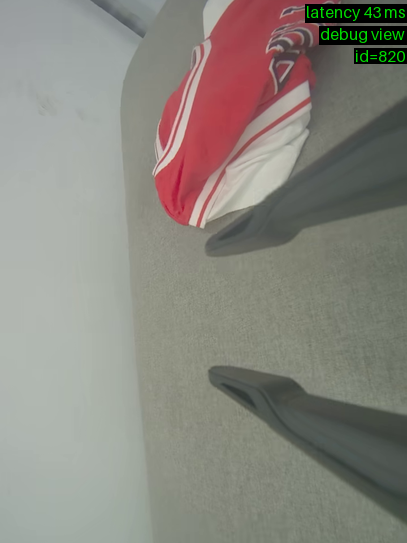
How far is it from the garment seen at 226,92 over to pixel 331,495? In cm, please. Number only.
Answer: 31.2
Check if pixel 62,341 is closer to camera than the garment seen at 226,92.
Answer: No.
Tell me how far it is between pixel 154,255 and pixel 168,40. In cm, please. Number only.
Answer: 35.1
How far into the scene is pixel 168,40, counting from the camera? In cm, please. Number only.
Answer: 46.2
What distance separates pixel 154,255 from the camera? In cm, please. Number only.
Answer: 39.9
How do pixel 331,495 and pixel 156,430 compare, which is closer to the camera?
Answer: pixel 331,495
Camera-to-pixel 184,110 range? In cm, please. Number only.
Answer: 26.3
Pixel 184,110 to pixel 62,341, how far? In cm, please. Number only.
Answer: 45.3
